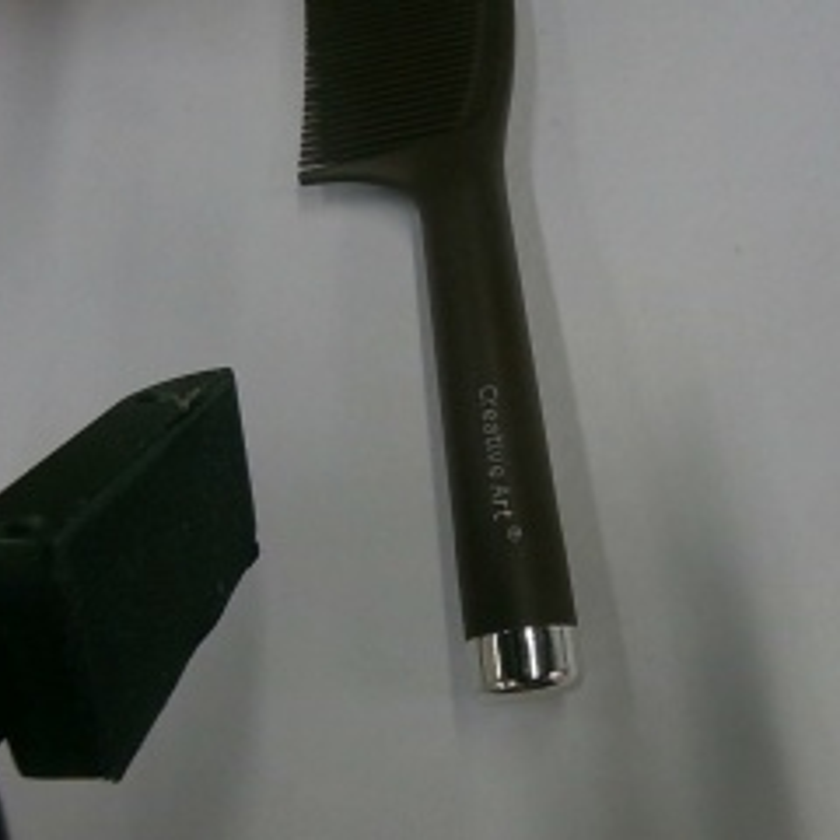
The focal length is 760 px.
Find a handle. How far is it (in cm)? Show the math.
Position in the image: (505, 523)
Opposite edges: (441, 409), (538, 394)
Span in the image = √((538 - 441)² + (409 - 394)²) = 98 px
Actual span ≈ 1.8 cm
Depth = focal length × actual span / span in the image = 760 × 1.8 / 98 = 14.0 cm
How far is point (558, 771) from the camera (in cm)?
13.0
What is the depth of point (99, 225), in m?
0.168
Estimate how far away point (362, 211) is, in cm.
16.8
